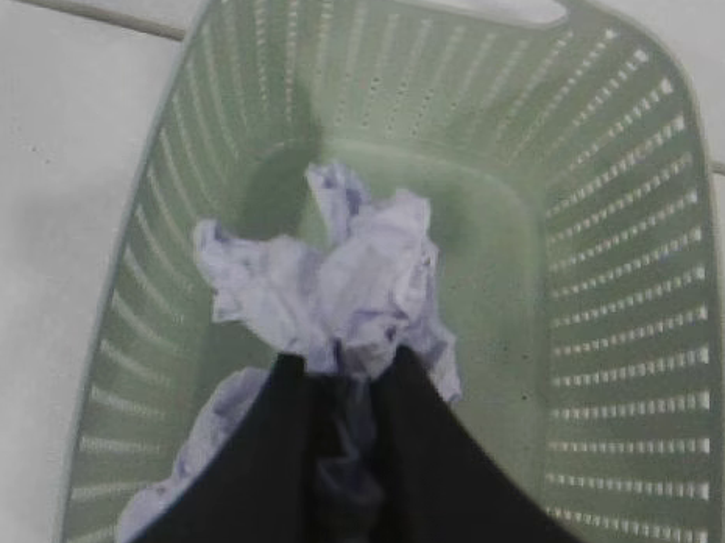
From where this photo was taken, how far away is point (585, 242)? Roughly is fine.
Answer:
approximately 0.27 meters
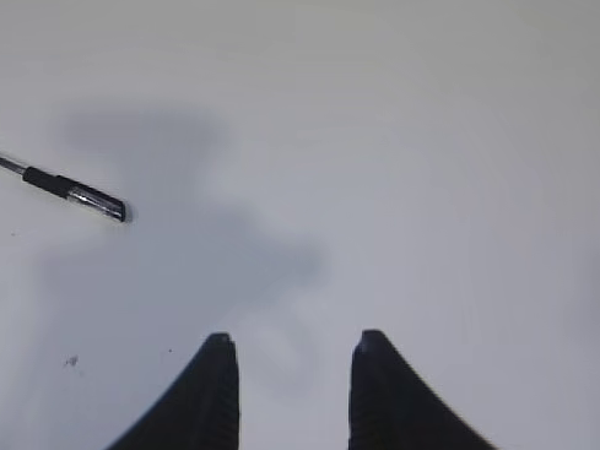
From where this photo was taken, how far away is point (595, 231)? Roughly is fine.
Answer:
approximately 0.42 meters
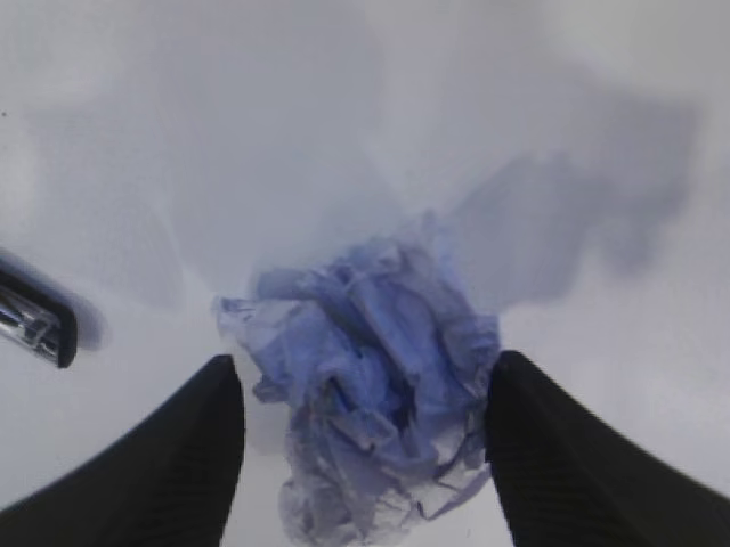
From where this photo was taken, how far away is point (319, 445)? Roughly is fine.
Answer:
approximately 0.12 meters
